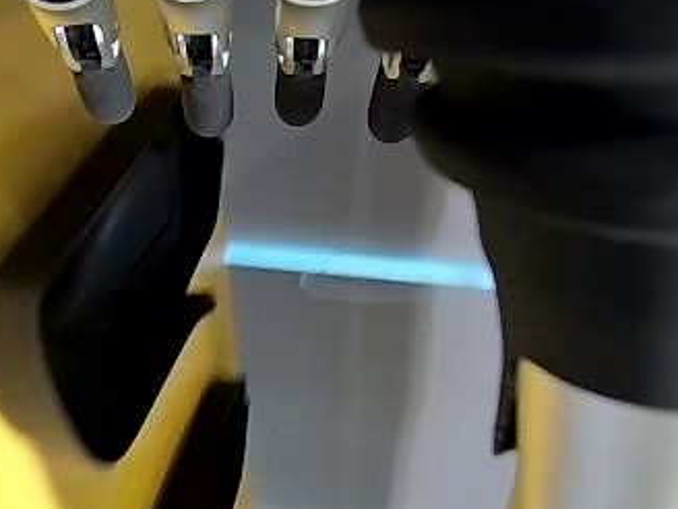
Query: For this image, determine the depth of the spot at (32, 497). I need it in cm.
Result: 35.0 cm
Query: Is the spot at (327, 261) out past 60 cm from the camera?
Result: Yes
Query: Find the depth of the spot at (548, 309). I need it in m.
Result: 0.068 m
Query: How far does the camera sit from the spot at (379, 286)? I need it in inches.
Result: 37.8 in
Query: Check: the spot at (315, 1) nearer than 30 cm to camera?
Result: Yes
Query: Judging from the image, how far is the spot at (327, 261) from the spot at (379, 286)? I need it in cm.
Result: 8.3 cm
